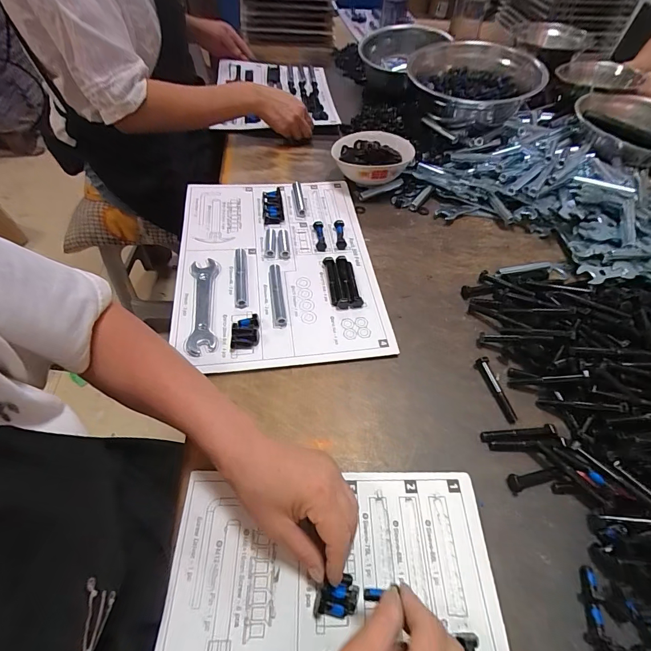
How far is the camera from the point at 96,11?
52.5 cm

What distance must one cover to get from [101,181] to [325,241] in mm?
640

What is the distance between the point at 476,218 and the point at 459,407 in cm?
38.2

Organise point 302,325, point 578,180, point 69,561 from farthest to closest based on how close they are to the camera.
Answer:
point 578,180 > point 302,325 > point 69,561

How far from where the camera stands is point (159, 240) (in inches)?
39.25

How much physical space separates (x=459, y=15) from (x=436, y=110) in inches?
27.42

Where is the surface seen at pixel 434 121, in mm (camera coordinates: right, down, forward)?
(219, -411, 720)

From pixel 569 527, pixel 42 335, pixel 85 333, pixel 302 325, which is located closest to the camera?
pixel 42 335

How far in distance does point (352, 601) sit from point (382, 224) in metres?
0.524

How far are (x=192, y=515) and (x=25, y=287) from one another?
233mm

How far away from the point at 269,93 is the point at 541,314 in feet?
1.971

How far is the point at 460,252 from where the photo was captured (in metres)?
0.578

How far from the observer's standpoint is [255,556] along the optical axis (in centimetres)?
31.4

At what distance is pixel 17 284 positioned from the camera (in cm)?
24.7

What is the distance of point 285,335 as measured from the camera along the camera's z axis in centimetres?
45.6

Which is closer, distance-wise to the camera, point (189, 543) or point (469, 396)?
point (189, 543)

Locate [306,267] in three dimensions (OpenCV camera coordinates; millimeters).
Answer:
(-27, -85, 527)

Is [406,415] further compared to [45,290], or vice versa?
[406,415]

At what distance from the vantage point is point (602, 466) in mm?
360

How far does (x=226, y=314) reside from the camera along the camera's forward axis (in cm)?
46.8

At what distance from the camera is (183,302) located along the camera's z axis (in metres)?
0.472

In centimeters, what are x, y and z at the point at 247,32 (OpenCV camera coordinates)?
(-24.0, -90.5, 110.2)

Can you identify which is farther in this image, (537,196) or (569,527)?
(537,196)
